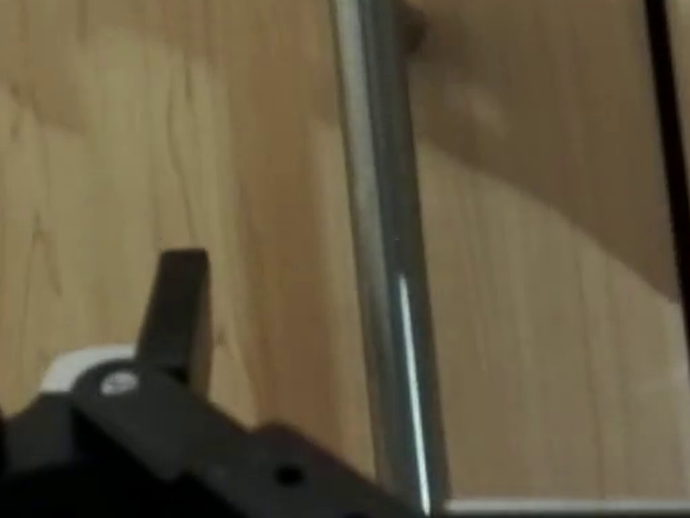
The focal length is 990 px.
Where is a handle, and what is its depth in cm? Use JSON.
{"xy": [379, 145], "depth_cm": 16.2}
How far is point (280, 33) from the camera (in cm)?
20.3
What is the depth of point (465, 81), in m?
0.190
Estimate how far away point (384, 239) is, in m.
0.161
